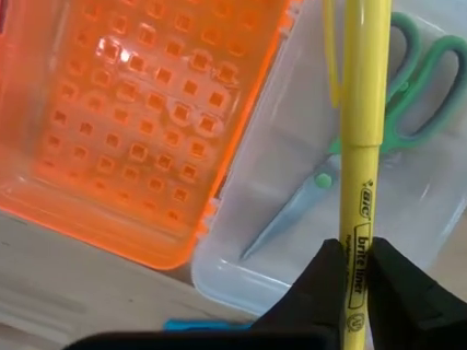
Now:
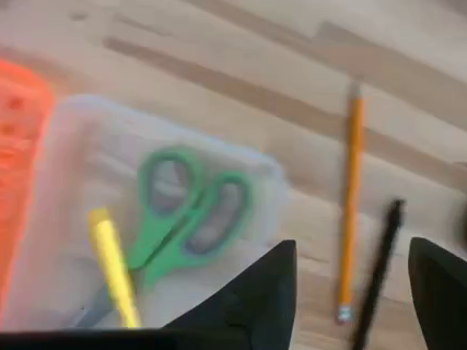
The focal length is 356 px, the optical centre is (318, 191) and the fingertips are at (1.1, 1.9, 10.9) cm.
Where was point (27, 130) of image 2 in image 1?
out of view
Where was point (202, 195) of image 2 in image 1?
[422, 66]
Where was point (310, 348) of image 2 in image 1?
out of view
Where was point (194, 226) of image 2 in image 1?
[406, 105]
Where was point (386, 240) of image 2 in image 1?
out of view
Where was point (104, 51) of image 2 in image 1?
out of view
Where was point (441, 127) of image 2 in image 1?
out of view
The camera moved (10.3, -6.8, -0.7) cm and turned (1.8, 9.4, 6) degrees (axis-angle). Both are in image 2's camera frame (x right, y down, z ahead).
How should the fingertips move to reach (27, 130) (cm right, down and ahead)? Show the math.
In image 1: out of view, so can't triangulate
Depth ≈ 20.8 cm
Right of the camera ≈ -17.3 cm
Down from the camera ≈ -3.6 cm
From the fingertips = (right, down, depth) − fingertips = (-17.3, -3.6, 20.8) − (1.1, 1.9, 10.9) = (-18.4, -5.5, 9.9) cm
Would the fingertips close on that exact spot? no
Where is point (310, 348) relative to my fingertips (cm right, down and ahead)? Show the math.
In image 1: out of view, so can't triangulate
Depth ≈ 28.5 cm
Right of the camera = (x − centre x) × depth / focal length = (310 − 318) × 28.5 / 356 = -0.6 cm
Down from the camera = (y − centre y) × depth / focal length = (348 − 191) × 28.5 / 356 = 12.6 cm
From the fingertips = (right, down, depth) − fingertips = (-0.6, 12.6, 28.5) − (1.1, 1.9, 10.9) = (-1.7, 10.7, 17.6) cm
Would the fingertips close on that exact spot? no
